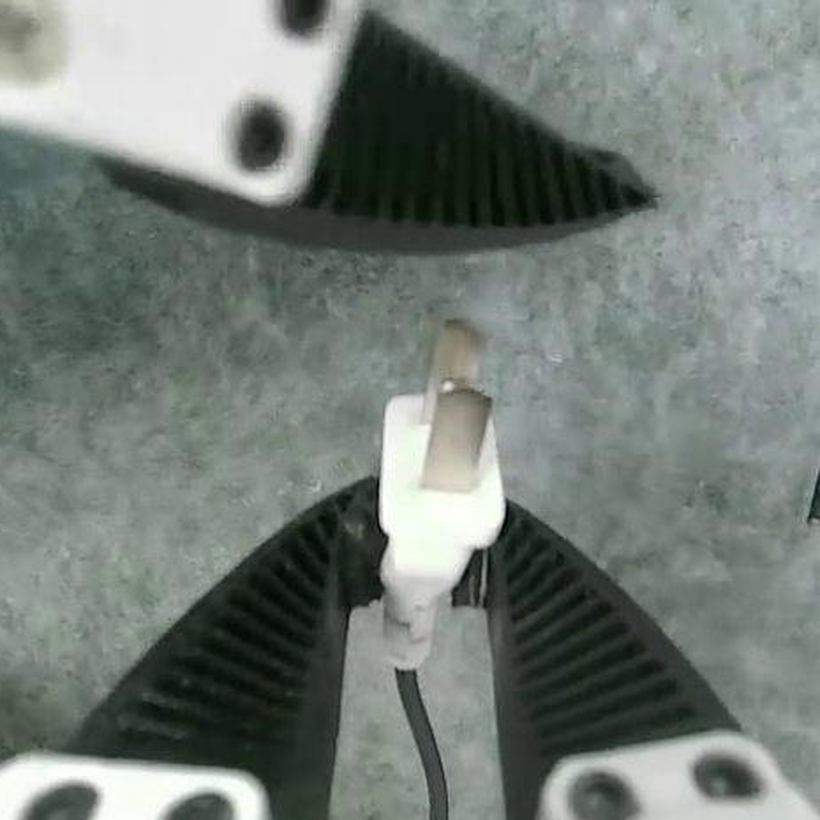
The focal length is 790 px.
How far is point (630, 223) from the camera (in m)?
0.24
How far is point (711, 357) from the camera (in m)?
0.24
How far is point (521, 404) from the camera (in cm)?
23.1
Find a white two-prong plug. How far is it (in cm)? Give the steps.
Position in the image: (439, 471)
Edges: (379, 497), (502, 493)
Size in pixels = sqrt((502 - 379)^2 + (497 - 493)^2) = 123 px
Real size ≈ 1.8 cm
Distance from the camera = focal length * real size / size in pixels = 790 * 1.8 / 123 = 11.6 cm
